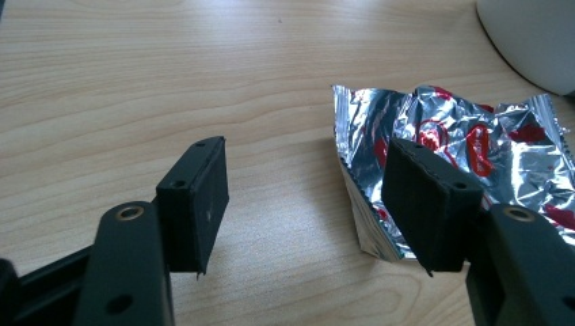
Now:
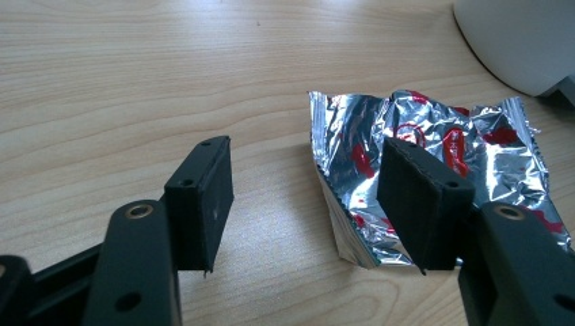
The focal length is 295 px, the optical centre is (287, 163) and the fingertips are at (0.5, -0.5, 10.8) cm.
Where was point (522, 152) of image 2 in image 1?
[550, 151]
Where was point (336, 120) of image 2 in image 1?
[360, 114]
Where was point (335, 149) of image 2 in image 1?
[358, 142]
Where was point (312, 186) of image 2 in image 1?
[335, 179]
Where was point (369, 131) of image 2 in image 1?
[391, 126]
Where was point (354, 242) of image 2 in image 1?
[377, 235]
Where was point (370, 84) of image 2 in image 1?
[392, 81]
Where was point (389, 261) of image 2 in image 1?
[412, 256]
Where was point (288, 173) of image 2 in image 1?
[310, 166]
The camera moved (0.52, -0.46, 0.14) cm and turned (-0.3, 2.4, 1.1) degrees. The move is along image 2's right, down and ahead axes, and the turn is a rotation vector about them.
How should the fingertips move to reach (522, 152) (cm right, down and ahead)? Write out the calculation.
Same point in image 1: (550, 151)
Lens distortion: small
Corrected for the turn = (550, 151) rotated by (0.3, -2.4, -1.1) degrees = (528, 145)
Disparity in y = 145 - 152 = -7 px, too small to triangulate
Depth by eye ≈ 17.8 cm
Right of the camera = (x - centre x) * depth / focal length = (522 - 287) * 17.8 / 295 = 14.2 cm
Down from the camera = (y - centre y) * depth / focal length = (152 - 163) * 17.8 / 295 = -0.7 cm
Offset = (right, down, depth) - fingertips = (14.2, -0.7, 17.8) - (0.5, -0.5, 10.8) = (13.7, -0.2, 7.0) cm
Between the fingers? no
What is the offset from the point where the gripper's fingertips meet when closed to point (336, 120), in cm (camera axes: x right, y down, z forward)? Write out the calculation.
Same point in image 1: (360, 114)
Lens distortion: small
Corrected for the turn = (360, 114) rotated by (0.3, -2.4, -1.1) degrees = (346, 112)
Disparity in x = 346 - 336 = 10 px
Pixels from centre = 346 - 287 = 59 px
Depth = (focal length * move right - pixels from centre * move ahead) / disparity = (295 * 0.52 - 59 * 0.14) / 10 = (153.4 - 8.26) / 10 = 145.14 / 10 = 14.5 cm
Right of the camera = (x - centre x) * depth / focal length = (336 - 287) * 14.5 / 295 = 2.4 cm
Down from the camera = (y - centre y) * depth / focal length = (120 - 163) * 14.5 / 295 = -2.1 cm
Offset = (right, down, depth) - fingertips = (2.4, -2.1, 14.5) - (0.5, -0.5, 10.8) = (1.9, -1.6, 3.7) cm
Between the fingers? no
